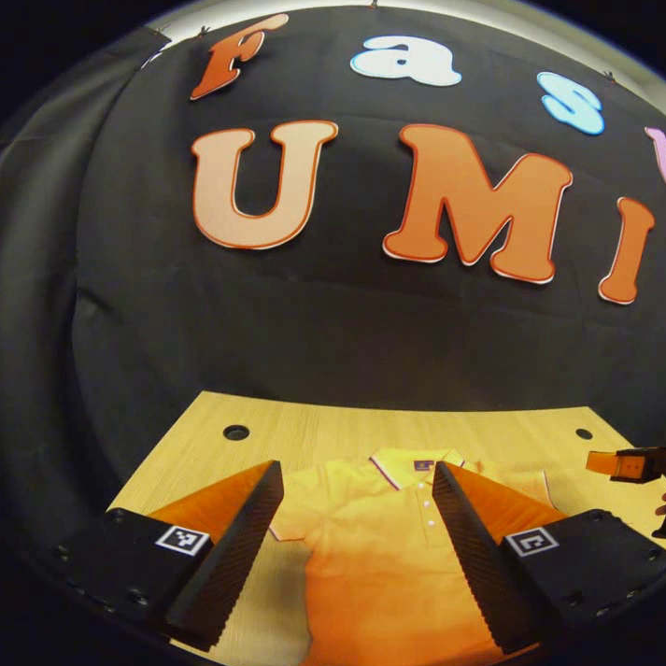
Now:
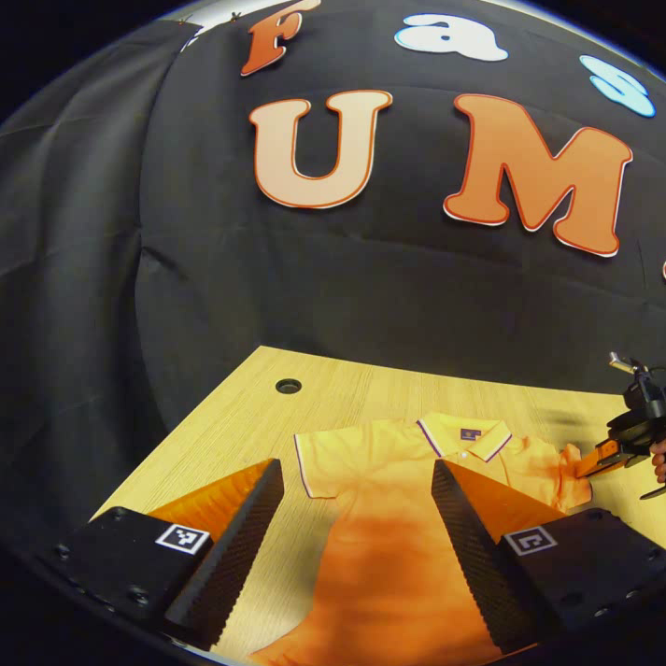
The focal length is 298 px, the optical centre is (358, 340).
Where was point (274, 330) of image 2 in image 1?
[215, 375]
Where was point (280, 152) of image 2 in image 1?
[220, 188]
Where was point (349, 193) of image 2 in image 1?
[288, 233]
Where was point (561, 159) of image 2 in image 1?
[501, 189]
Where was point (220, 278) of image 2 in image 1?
[158, 321]
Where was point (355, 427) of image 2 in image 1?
[309, 469]
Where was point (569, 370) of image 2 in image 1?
[512, 392]
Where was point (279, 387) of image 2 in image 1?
[227, 433]
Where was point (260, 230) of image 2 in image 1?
[197, 270]
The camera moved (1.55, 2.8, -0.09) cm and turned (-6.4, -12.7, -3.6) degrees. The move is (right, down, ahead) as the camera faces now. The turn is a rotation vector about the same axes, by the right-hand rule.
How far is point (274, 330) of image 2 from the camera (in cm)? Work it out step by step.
Same point in image 1: (215, 375)
Lens distortion: too large to triangulate
Estimated depth ~ 76.5 cm
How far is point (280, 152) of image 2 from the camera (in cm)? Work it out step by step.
Same point in image 1: (220, 188)
Lens distortion: too large to triangulate
Estimated depth ~ 51.7 cm
